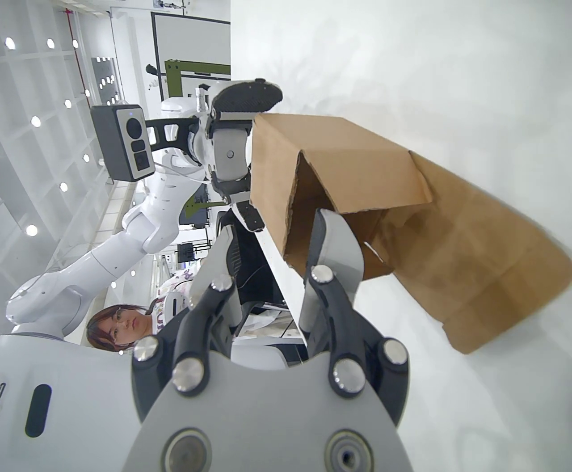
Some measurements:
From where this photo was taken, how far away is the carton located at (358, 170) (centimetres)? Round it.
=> 11 centimetres
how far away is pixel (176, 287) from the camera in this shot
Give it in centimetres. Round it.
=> 93 centimetres
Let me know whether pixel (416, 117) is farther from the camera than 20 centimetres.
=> no
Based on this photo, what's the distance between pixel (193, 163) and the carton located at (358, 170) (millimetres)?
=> 252 millimetres
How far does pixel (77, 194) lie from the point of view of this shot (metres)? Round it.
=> 4.42 metres
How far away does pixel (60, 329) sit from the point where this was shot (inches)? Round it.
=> 16 inches
